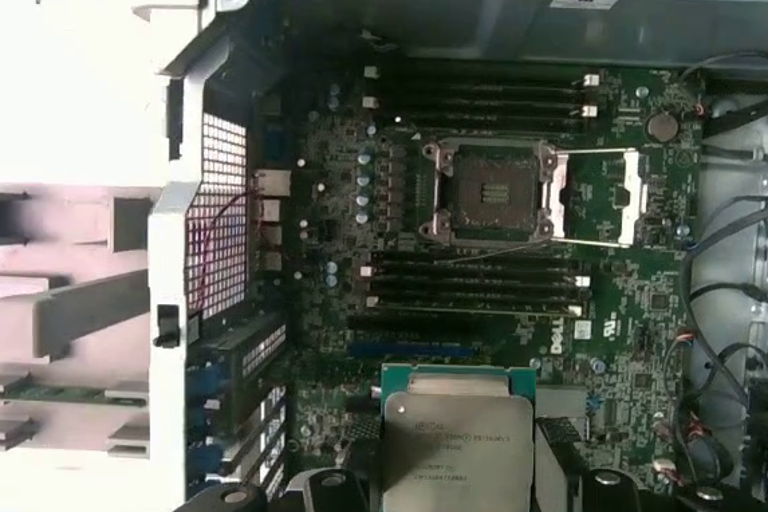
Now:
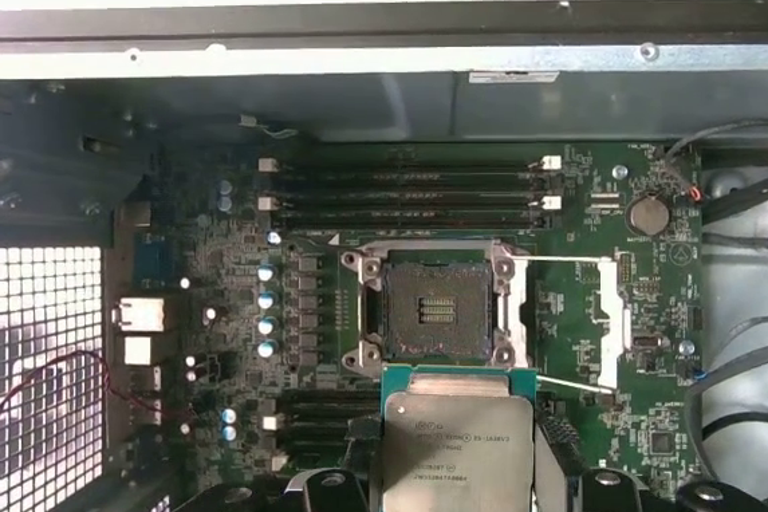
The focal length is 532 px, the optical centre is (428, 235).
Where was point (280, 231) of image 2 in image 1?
[377, 125]
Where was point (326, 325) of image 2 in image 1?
[408, 201]
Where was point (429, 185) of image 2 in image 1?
[493, 95]
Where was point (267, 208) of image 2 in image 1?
[369, 106]
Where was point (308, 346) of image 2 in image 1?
[395, 216]
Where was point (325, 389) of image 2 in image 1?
[404, 251]
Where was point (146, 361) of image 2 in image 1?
[276, 218]
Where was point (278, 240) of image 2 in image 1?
[374, 133]
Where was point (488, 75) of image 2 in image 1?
[565, 0]
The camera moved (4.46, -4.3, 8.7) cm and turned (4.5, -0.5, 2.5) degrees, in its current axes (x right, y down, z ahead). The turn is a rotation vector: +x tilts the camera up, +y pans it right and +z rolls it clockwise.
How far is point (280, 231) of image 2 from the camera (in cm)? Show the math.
In image 1: (377, 125)
Lens distortion: small
With the camera's turn undone = (377, 125) rotated by (-4.5, 0.5, -2.5) degrees = (379, 170)
Parallax in x = 379 − 280 = 99 px
Pixels from centre = 379 − 428 = -49 px
Depth = (focal length × move right − pixels from centre × move ahead) ÷ parallax = (532 × 4.46 − (-49) × 8.7) ÷ 99 = (2372.72 − (-426.3)) ÷ 99 = 2799.02 ÷ 99 = 28.3 cm
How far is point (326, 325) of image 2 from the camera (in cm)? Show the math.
In image 1: (408, 201)
Lens distortion: small
With the camera's turn undone = (408, 201) rotated by (-4.5, 0.5, -2.5) degrees = (412, 244)
Parallax in x = 412 − 326 = 86 px
Pixels from centre = 412 − 428 = -16 px
Depth = (focal length × move right − pixels from centre × move ahead) ÷ parallax = (532 × 4.46 − (-16) × 8.7) ÷ 86 = (2372.72 − (-139.2)) ÷ 86 = 2511.92 ÷ 86 = 29.2 cm
